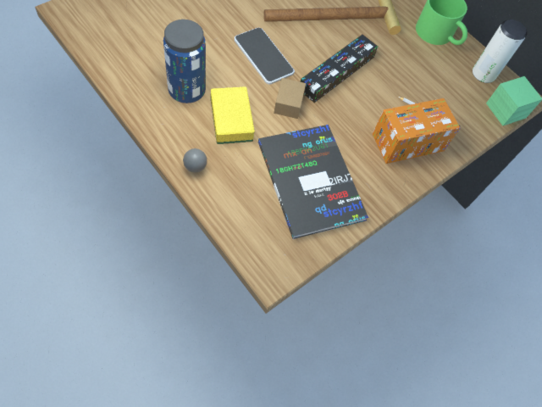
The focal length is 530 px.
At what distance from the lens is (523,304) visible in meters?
1.578

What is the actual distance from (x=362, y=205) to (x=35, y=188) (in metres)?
1.079

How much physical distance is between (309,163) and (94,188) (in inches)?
34.37

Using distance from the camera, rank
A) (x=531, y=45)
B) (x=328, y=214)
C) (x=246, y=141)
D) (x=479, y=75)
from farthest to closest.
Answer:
1. (x=531, y=45)
2. (x=479, y=75)
3. (x=246, y=141)
4. (x=328, y=214)

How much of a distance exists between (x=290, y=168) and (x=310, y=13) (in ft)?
1.282

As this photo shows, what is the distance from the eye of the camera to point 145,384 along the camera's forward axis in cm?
136.2

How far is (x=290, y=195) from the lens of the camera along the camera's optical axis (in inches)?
37.09

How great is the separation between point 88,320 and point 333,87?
895 millimetres

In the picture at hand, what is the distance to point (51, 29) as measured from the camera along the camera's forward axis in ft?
3.566

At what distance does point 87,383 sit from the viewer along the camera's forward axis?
1.349 metres

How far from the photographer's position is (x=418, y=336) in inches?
59.01

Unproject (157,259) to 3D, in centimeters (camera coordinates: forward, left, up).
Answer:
(152.3, 32.5, -15.9)

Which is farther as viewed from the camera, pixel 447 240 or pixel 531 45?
pixel 447 240

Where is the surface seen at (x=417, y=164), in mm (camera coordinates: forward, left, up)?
(1019, -281, 76)

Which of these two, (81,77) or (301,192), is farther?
(81,77)

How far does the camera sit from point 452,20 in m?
1.113

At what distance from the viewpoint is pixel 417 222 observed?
5.479ft
